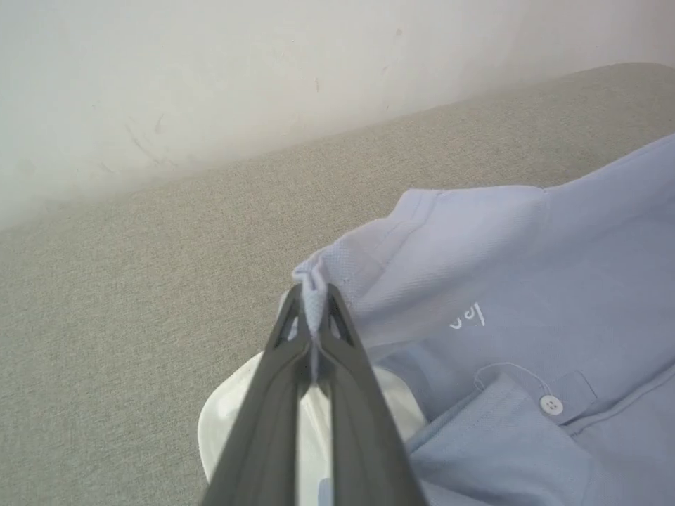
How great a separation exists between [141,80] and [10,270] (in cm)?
25.9

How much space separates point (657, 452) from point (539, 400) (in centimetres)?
7.0

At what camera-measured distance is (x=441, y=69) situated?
1.832ft

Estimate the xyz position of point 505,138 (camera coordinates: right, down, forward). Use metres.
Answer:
(0.183, -0.125, 0.380)

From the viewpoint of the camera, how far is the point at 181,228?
33.1 centimetres

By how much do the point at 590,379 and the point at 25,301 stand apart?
0.447 metres

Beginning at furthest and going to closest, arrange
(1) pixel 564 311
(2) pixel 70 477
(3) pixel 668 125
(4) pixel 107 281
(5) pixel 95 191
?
(5) pixel 95 191 → (3) pixel 668 125 → (4) pixel 107 281 → (1) pixel 564 311 → (2) pixel 70 477

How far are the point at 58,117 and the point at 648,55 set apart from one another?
3.530 feet

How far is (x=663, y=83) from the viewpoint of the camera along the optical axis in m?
0.448

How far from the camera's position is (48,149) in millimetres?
430

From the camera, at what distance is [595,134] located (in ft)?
1.239

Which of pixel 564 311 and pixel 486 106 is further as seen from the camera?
pixel 486 106

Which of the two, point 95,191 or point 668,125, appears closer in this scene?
point 668,125

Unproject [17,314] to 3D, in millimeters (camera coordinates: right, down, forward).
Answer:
(-277, 54, 284)

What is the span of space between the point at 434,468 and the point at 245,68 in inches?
18.65

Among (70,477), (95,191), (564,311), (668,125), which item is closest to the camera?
(70,477)

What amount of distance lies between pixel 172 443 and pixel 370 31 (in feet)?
1.689

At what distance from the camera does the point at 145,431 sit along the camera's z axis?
221 mm

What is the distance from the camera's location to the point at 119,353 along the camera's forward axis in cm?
25.4

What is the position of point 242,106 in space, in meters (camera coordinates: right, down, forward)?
(-0.137, -0.210, 0.485)

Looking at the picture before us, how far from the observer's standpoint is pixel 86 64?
1.217ft

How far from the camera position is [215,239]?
12.48 inches

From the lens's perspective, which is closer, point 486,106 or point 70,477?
point 70,477
